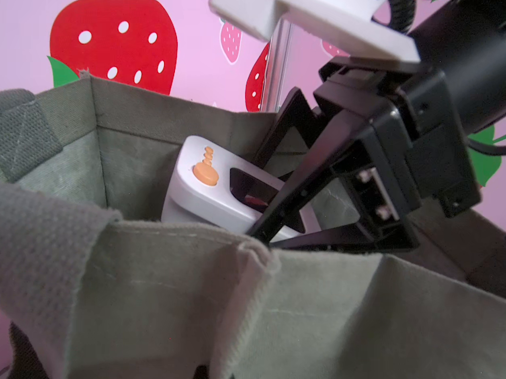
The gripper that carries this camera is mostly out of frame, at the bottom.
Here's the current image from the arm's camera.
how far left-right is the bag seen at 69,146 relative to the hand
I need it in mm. That's 101 mm left.
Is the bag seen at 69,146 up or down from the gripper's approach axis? It's up.
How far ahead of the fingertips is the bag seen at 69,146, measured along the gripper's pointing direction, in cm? Around 12.3 cm to go.
